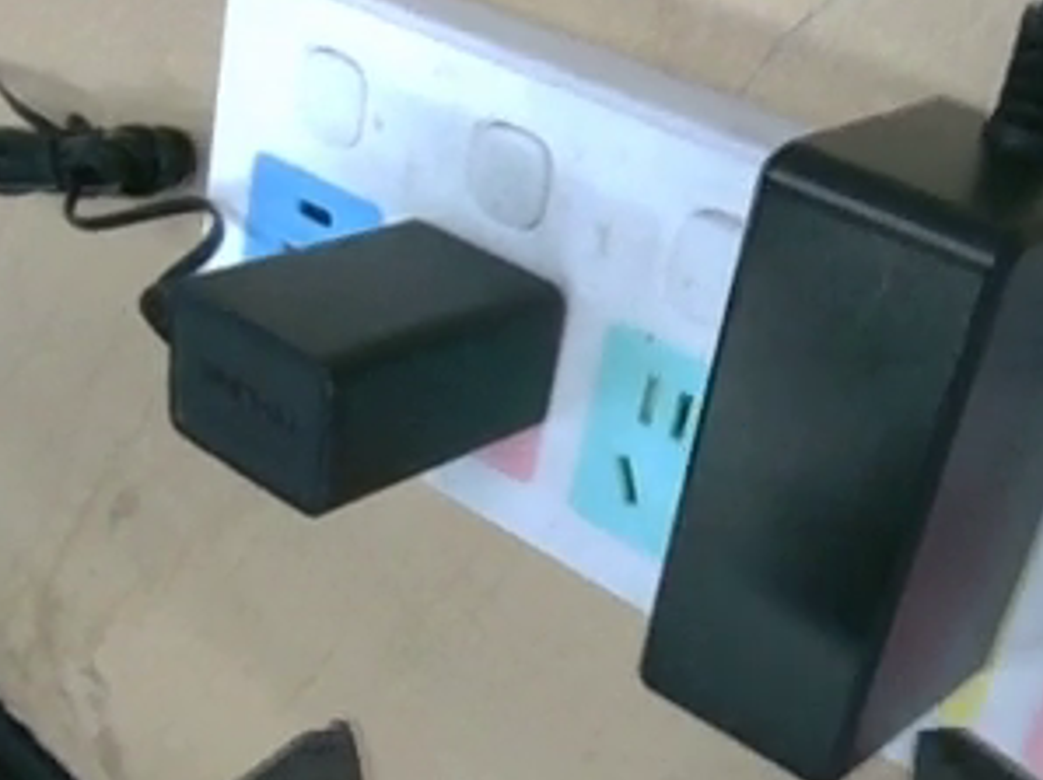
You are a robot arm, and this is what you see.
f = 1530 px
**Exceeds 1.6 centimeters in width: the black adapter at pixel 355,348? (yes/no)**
yes

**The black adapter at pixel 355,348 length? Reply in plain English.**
That's around 5.9 centimeters.

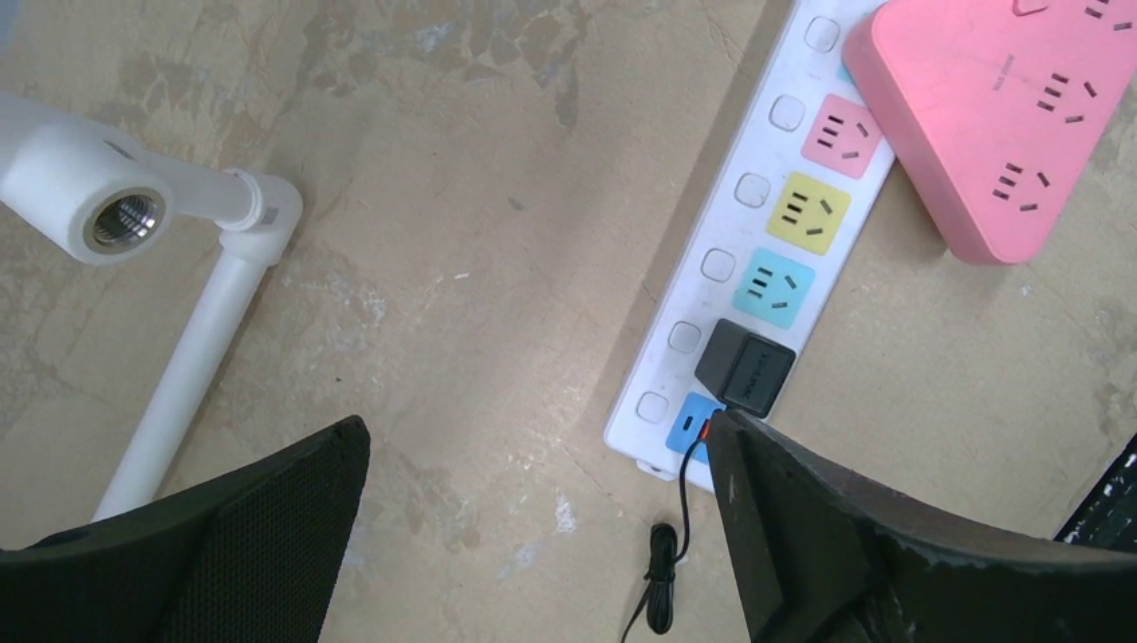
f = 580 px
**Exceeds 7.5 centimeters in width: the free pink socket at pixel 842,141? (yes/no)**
no

